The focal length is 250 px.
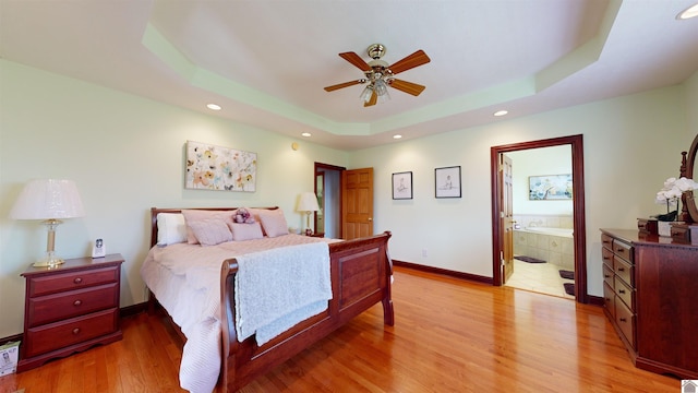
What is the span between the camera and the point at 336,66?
2.44 m

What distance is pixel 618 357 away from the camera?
73.3 inches

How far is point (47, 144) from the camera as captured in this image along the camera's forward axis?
7.24ft

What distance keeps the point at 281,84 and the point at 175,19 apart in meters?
1.13

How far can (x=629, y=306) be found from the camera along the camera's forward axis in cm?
188

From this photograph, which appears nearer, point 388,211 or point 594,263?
point 594,263

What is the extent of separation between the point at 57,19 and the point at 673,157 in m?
5.33

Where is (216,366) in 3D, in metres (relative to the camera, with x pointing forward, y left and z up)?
(1.19, 0.64, -0.82)

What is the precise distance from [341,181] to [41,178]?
13.5 ft

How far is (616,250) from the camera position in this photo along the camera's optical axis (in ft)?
7.09

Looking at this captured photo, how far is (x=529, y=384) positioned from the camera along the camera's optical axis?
1.60m

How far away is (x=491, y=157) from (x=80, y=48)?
4534 millimetres

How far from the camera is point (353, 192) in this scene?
5211mm

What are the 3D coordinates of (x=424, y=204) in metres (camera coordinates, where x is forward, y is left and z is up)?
(4.29, -1.32, -0.14)

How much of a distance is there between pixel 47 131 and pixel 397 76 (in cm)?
337

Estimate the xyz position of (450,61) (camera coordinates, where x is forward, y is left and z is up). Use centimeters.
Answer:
(241, -100, 132)

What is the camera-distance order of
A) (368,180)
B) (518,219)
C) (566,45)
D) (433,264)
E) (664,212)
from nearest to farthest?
(566,45)
(664,212)
(433,264)
(368,180)
(518,219)

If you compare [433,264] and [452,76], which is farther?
[433,264]

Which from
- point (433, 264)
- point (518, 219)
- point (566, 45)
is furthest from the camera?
point (518, 219)

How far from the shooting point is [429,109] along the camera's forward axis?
3.49 meters

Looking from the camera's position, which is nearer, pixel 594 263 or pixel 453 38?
pixel 453 38

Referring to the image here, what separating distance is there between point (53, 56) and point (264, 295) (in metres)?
2.64

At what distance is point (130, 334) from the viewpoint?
2.23 m
